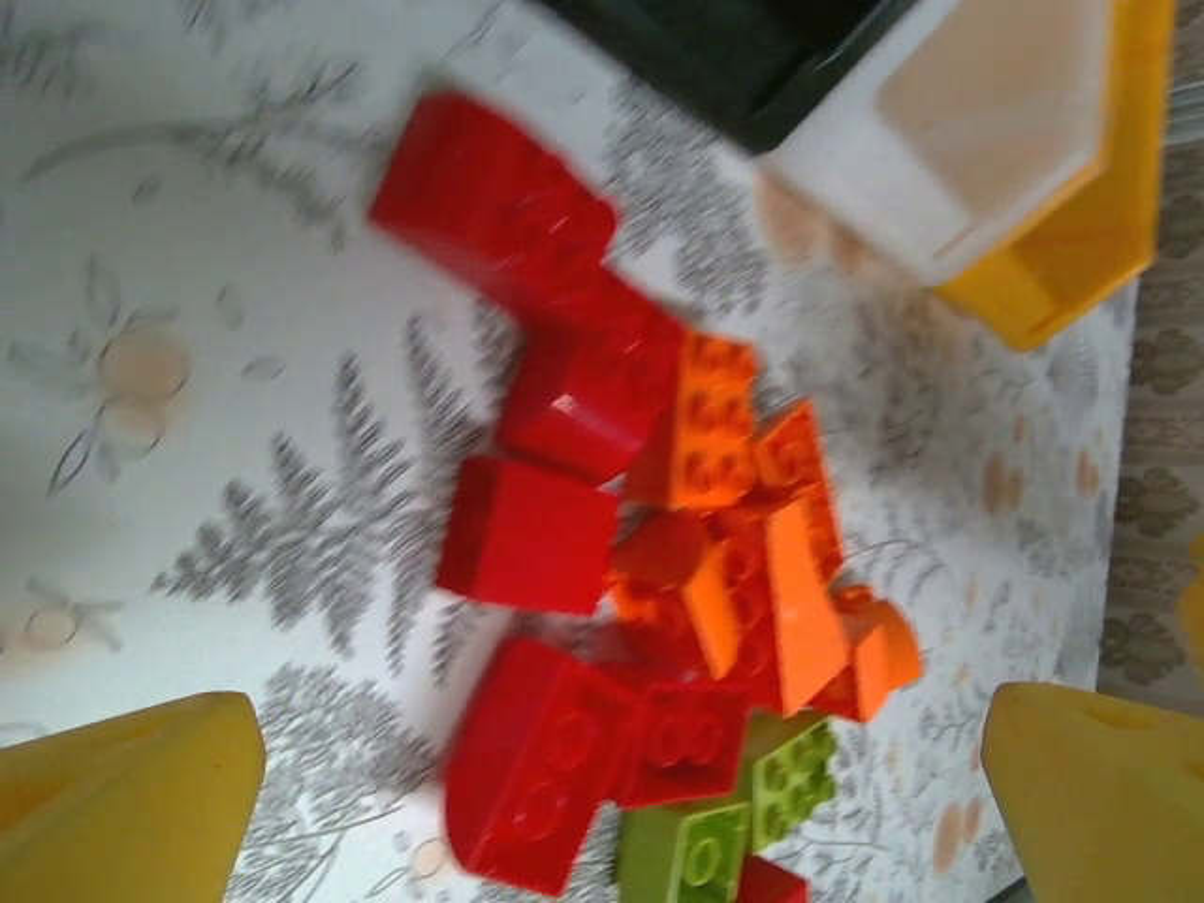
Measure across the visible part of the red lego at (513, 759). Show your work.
Real span ≈ 3.8 cm
Edges: (457, 735), (603, 800)
Span in pixels = √((603 − 457)² + (800 − 735)²) = 160 px
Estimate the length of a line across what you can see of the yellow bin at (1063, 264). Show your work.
Real span ≈ 14.7 cm
Edges: (1004, 341), (1169, 74)
Span in pixels = √((1169 − 1004)² + (341 − 74)²) = 314 px
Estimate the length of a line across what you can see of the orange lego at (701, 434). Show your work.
Real span ≈ 4.8 cm
Edges: (683, 507), (725, 339)
Span in pixels = √((725 − 683)² + (507 − 339)²) = 173 px
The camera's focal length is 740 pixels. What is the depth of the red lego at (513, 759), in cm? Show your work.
Distance = focal length × real span ÷ span in pixels = 740 × 3.8 ÷ 160 = 17.6 cm
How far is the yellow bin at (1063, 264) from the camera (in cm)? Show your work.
Distance = focal length × real span ÷ span in pixels = 740 × 14.7 ÷ 314 = 34.6 cm
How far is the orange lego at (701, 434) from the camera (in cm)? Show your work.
Distance = focal length × real span ÷ span in pixels = 740 × 4.8 ÷ 173 = 20.5 cm
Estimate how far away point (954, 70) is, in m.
0.282
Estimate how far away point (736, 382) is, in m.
0.209
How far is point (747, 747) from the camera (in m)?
0.235
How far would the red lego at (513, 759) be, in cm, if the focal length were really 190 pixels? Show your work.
Distance = focal length × real span ÷ span in pixels = 190 × 3.8 ÷ 160 = 4.5 cm
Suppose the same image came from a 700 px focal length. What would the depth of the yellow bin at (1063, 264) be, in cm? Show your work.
Distance = focal length × real span ÷ span in pixels = 700 × 14.7 ÷ 314 = 32.8 cm
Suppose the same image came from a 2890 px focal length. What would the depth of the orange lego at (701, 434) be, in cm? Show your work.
Distance = focal length × real span ÷ span in pixels = 2890 × 4.8 ÷ 173 = 80.2 cm
